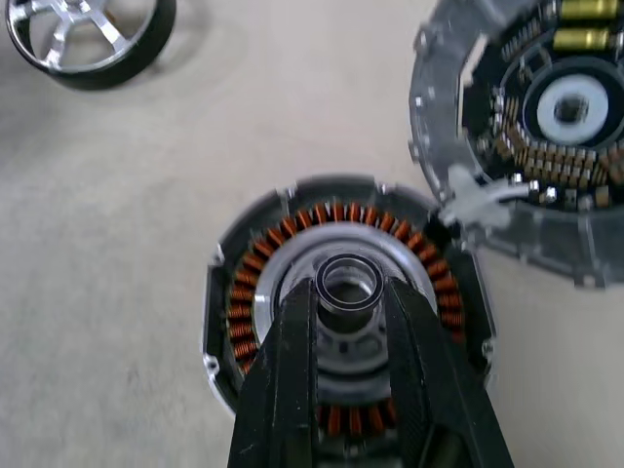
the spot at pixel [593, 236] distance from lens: 9.0 cm
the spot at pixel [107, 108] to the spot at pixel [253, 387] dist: 16.9 cm
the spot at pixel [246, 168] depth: 16.6 cm
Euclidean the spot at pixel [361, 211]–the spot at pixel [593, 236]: 6.5 cm
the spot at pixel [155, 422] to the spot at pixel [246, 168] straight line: 10.2 cm
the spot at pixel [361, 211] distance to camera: 13.1 cm
